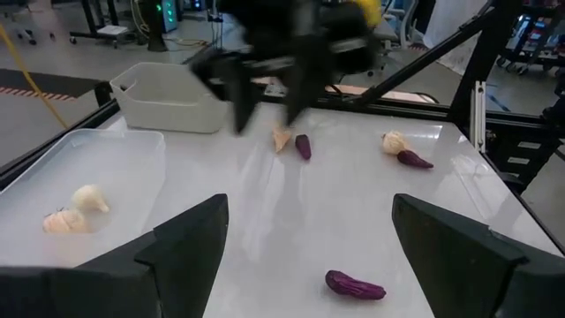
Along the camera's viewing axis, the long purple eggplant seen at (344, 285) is 281 mm out.
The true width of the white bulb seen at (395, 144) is 40 mm.
